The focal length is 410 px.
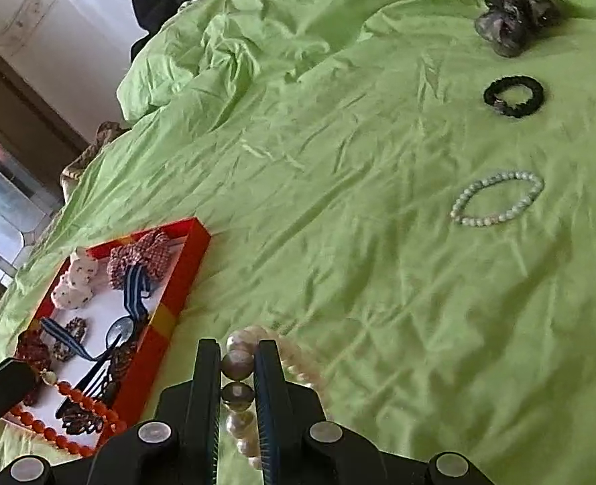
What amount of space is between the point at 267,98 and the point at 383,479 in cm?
60.4

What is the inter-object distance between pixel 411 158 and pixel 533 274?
0.159m

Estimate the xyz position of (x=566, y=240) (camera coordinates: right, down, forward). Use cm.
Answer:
(17.0, -0.1, 21.9)

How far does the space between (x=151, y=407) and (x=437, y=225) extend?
270 mm

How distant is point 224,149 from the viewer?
0.572 metres

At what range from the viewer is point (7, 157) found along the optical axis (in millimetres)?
1070

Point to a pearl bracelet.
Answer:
(242, 399)

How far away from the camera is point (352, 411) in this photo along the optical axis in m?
0.222

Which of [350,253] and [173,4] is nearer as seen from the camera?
[350,253]

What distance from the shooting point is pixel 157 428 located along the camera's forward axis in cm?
7.6

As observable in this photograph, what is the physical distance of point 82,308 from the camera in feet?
1.553

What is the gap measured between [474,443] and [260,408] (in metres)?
0.140

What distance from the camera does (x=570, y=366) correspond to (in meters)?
0.172

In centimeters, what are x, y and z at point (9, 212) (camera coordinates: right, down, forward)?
(-90.7, -9.7, 107.2)

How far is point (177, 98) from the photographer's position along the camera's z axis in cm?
66.5

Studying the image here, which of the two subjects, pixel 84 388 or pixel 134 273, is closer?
pixel 84 388

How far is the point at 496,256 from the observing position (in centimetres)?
24.4

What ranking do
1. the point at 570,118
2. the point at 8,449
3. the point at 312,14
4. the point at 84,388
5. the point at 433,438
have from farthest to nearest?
the point at 312,14 > the point at 8,449 > the point at 84,388 > the point at 570,118 > the point at 433,438
